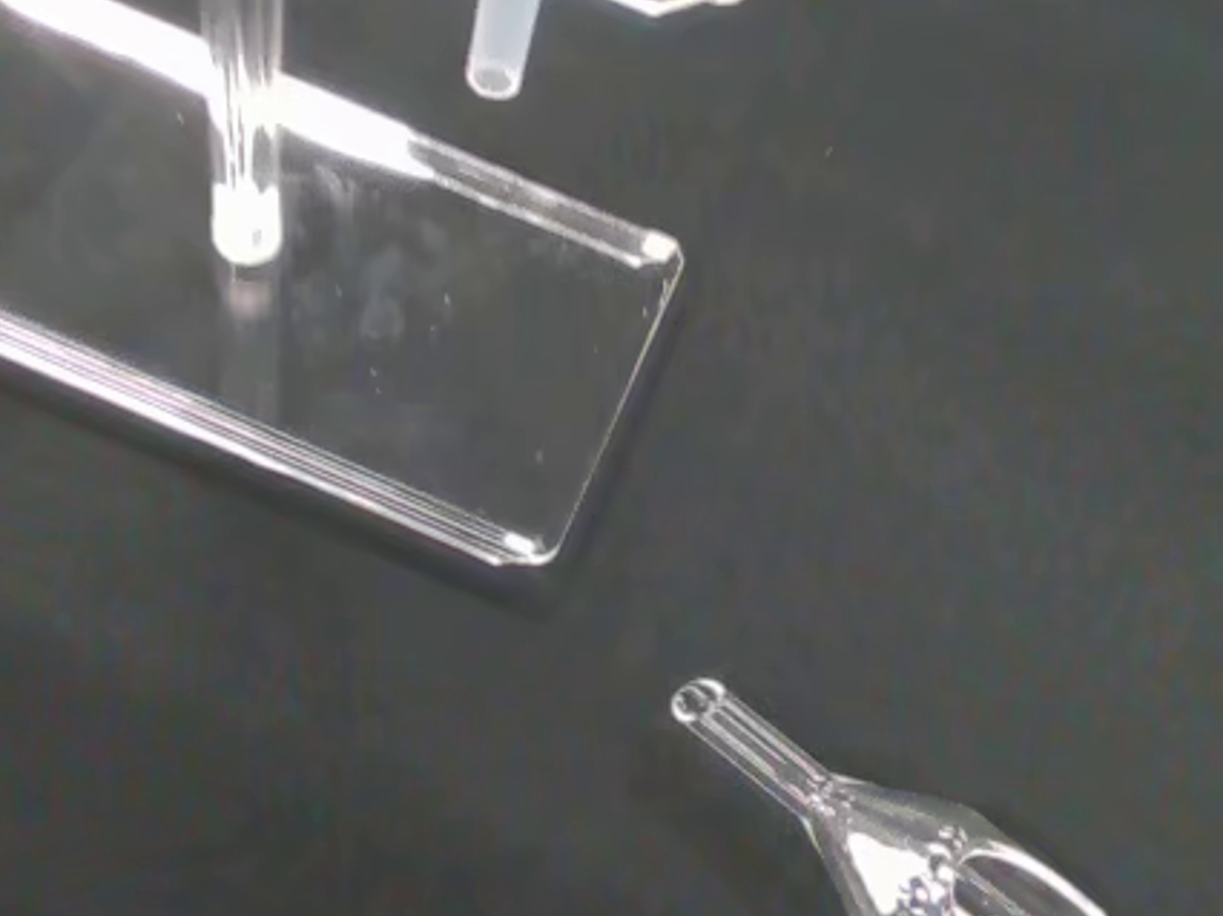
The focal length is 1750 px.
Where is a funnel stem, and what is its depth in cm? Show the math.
Pixel: (730, 727)
Opposite edges: (683, 689), (823, 803)
Size in pixels = √((823 − 683)² + (803 − 689)²) = 181 px
Real size ≈ 3.8 cm
Distance = focal length × real size / size in pixels = 1750 × 3.8 / 181 = 36.7 cm
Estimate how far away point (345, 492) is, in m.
0.401
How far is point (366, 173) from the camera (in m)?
0.448
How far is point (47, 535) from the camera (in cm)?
38.4
